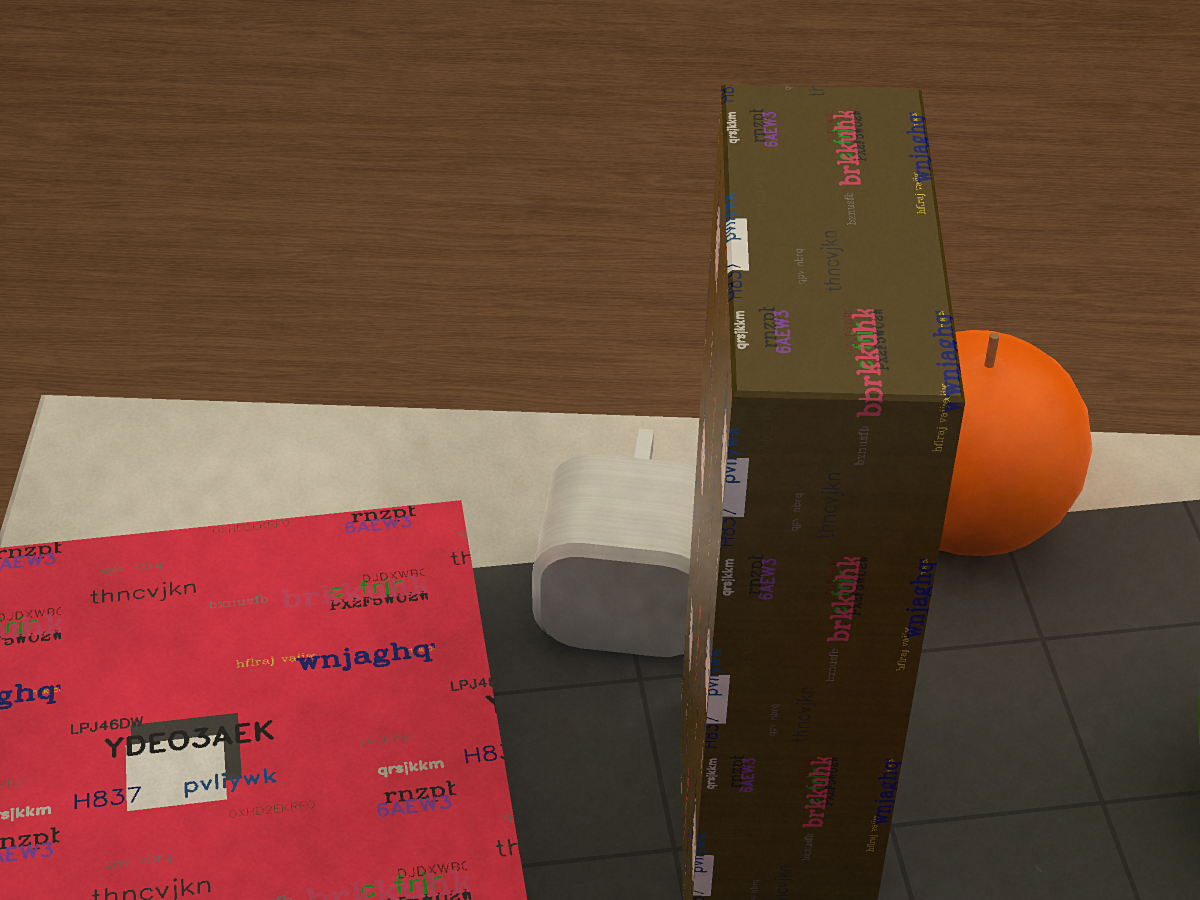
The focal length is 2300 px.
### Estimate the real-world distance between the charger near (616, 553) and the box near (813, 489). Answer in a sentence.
The Euclidean distance from the charger near (616, 553) to the box near (813, 489) measures 172 mm.

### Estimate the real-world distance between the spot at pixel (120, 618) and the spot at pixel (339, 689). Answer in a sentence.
The Euclidean distance from the spot at pixel (120, 618) to the spot at pixel (339, 689) measures 59 mm.

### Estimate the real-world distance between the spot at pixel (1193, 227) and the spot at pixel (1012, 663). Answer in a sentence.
The Euclidean distance from the spot at pixel (1193, 227) to the spot at pixel (1012, 663) measures 1588 mm.

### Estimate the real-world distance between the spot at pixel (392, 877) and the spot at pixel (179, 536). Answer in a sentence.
The Euclidean distance from the spot at pixel (392, 877) to the spot at pixel (179, 536) measures 120 mm.

